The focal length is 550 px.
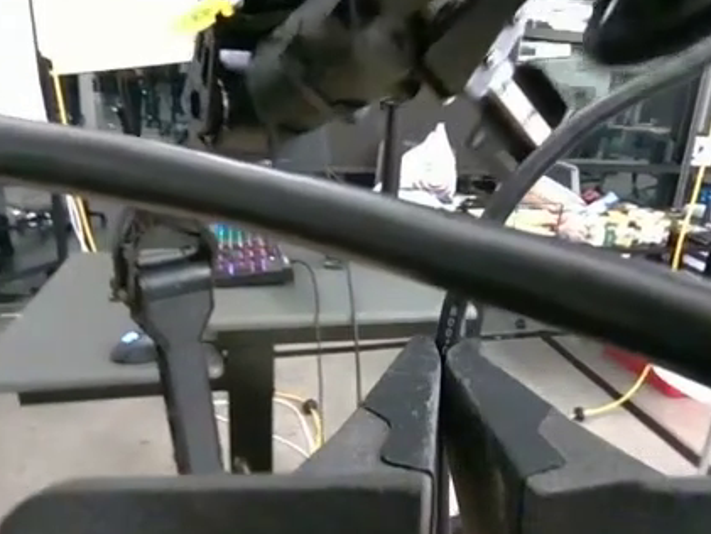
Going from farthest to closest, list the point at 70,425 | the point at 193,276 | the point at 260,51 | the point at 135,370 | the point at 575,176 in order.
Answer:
the point at 575,176 > the point at 70,425 > the point at 135,370 > the point at 193,276 > the point at 260,51

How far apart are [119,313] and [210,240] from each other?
58.1 cm

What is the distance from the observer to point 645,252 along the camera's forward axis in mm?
2292

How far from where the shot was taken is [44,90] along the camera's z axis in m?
2.80

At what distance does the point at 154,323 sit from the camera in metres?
0.52

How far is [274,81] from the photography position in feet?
0.91

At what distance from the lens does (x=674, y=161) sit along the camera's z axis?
12.374 ft

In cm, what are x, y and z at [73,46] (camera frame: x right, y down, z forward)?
(-152.3, -119.5, 303.9)

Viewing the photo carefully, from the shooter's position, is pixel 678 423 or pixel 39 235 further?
pixel 39 235

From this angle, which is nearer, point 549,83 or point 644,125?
point 549,83

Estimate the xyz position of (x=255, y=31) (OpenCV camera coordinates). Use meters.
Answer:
(-0.052, -0.124, 0.290)

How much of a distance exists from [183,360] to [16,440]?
2009 millimetres

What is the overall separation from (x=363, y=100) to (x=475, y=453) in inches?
7.91

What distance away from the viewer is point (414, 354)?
9.6 centimetres

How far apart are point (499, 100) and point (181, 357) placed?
41.9 centimetres

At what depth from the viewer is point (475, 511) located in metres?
0.08

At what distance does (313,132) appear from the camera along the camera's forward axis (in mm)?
301
